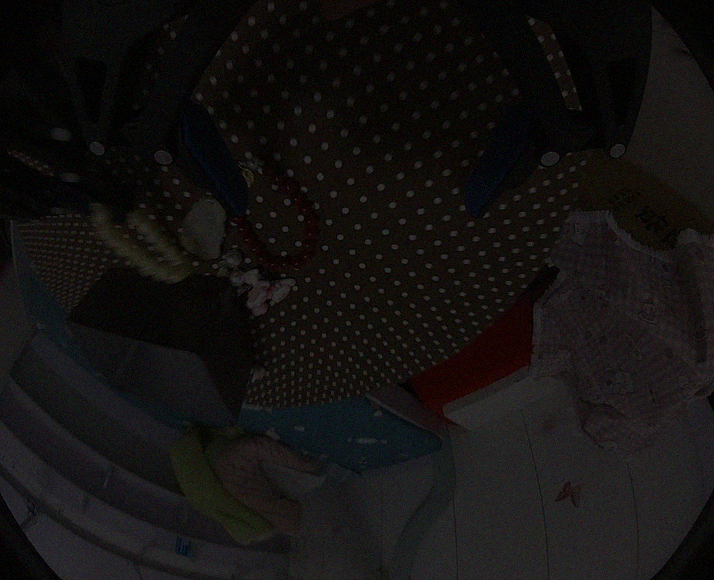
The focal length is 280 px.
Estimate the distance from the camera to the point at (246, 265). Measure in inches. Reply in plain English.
6.6 in, roughly.
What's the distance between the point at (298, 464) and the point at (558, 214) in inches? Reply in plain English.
Roughly 52.6 in in a straight line.
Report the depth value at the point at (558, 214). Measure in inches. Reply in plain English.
Its depth is about 5.5 in.
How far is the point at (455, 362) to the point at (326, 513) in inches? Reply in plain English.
~47.7 in
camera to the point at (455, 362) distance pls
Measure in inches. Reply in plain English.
Depth: 41.4 in.
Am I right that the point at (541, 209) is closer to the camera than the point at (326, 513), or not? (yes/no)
Yes.
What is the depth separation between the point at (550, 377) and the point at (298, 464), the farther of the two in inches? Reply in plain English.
The gap is 9.9 in.
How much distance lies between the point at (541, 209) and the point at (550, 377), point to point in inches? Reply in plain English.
Roughly 39.8 in in a straight line.
